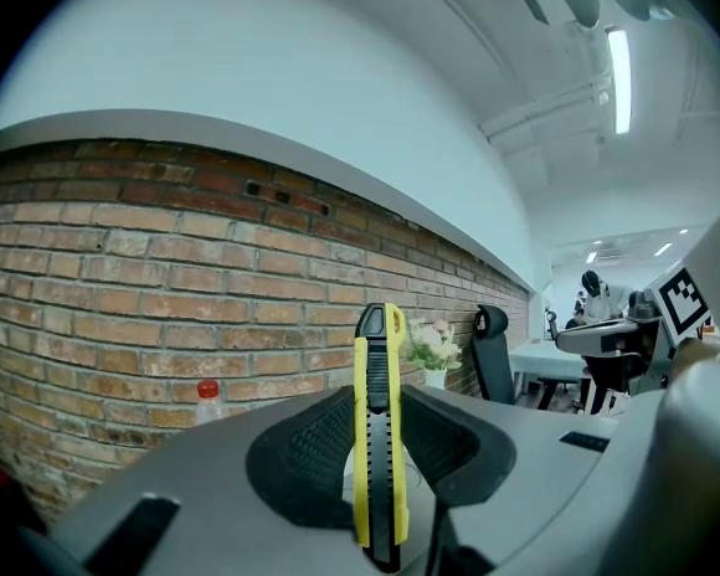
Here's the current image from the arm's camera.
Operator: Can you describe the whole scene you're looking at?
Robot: I'm looking across a grey tabletop towards a brick wall with a smooth, pale wall above it, and my dark gripper fingers are in the foreground holding a yellow and black tool. A bottle with a red cap and some pale flowers in a white pot are near the wall. To the right, the room stretches back past a black chair and another table, with lights on the ceiling.
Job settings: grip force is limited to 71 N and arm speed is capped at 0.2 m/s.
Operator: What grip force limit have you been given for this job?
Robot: 71 N
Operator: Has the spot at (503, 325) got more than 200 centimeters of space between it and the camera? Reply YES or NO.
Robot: NO.
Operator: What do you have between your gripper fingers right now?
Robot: A yellow and black utility knife
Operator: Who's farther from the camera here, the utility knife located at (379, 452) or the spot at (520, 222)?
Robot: The spot at (520, 222).
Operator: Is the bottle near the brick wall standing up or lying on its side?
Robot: Standing upright
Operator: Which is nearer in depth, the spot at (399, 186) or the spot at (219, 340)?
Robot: The spot at (219, 340).
